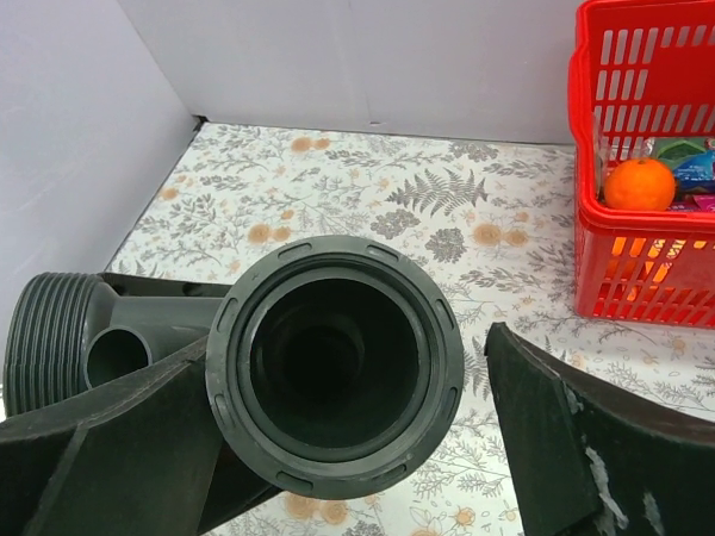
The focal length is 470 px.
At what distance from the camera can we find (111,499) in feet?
0.256

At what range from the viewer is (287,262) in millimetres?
123

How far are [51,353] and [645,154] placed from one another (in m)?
0.702

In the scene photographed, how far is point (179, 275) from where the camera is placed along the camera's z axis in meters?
0.756

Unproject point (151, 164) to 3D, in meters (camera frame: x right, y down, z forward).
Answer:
(-0.401, -0.201, 0.920)

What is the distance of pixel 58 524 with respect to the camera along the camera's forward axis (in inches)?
2.61

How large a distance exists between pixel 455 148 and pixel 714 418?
514 millimetres

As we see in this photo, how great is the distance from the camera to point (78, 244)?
79.7 centimetres

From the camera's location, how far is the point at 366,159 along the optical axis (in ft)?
2.656

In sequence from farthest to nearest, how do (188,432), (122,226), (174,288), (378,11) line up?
(122,226) → (378,11) → (174,288) → (188,432)

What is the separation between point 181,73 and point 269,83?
0.187 metres

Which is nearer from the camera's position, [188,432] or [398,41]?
[188,432]

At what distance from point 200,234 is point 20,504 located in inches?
30.46

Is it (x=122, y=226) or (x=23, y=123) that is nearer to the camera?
(x=23, y=123)

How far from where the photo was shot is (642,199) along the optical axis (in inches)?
21.23

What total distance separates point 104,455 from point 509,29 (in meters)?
0.701

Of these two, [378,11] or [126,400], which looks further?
[378,11]

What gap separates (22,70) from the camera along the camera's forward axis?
677 mm

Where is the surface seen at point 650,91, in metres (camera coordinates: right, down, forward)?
(0.366, -0.221, 0.579)

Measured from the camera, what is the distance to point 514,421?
122mm

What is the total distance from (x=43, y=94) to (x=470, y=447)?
0.779 m

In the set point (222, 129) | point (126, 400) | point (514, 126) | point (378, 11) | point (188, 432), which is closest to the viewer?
point (126, 400)

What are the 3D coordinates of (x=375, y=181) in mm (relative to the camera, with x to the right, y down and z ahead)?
(31, -142, 775)
